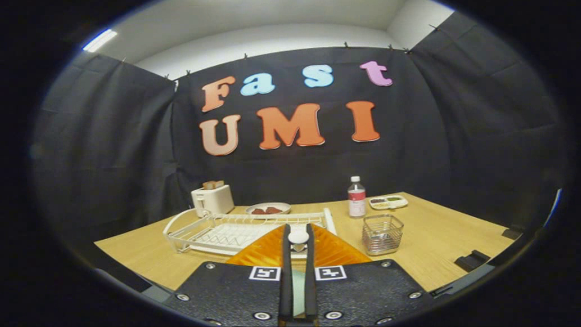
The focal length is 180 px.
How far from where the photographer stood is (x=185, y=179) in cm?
106.8

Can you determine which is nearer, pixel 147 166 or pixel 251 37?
pixel 147 166

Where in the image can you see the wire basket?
[383, 233]

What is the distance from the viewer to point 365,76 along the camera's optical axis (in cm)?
87.2

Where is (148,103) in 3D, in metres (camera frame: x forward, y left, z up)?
(0.908, 0.966, 0.459)

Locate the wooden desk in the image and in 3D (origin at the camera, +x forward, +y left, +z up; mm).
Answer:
(435, 233), at (325, -364, -205)

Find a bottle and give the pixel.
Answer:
(356, 197)

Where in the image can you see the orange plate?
(265, 250)

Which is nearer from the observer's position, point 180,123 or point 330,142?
point 330,142

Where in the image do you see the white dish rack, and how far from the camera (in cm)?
(210, 231), 56.1 cm

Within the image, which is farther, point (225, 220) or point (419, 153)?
point (419, 153)

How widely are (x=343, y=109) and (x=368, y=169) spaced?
38.1cm

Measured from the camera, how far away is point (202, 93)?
1051 millimetres

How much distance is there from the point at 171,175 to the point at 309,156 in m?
0.895

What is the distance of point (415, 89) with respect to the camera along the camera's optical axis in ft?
2.670

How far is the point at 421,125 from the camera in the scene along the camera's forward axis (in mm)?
818

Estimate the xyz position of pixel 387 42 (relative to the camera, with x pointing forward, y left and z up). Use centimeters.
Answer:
(91.3, -70.5, 101.0)

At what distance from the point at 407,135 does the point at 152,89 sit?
1666mm

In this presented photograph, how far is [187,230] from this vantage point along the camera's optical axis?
433mm

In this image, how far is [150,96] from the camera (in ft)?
3.018

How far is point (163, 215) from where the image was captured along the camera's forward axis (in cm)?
92.5

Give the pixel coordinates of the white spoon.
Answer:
(298, 235)

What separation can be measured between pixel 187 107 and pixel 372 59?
1244 mm
